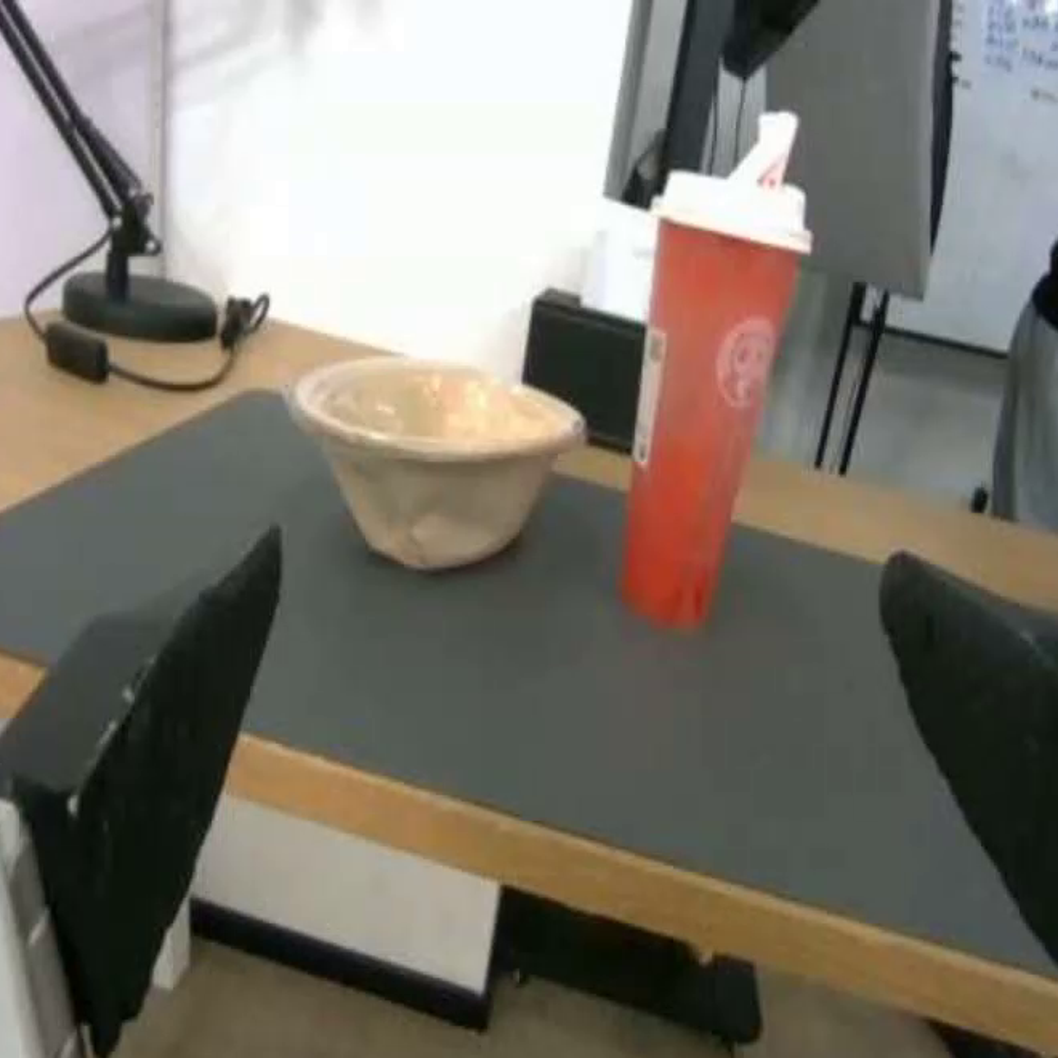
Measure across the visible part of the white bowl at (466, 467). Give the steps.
True size ~ 13.8 cm
Edge pixels: (401, 357), (510, 541)
Size in the image = sqrt((510 - 401)**2 + (541 - 357)**2) = 214 px
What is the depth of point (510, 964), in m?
1.268
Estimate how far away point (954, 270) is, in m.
2.688
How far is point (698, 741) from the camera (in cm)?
35.4
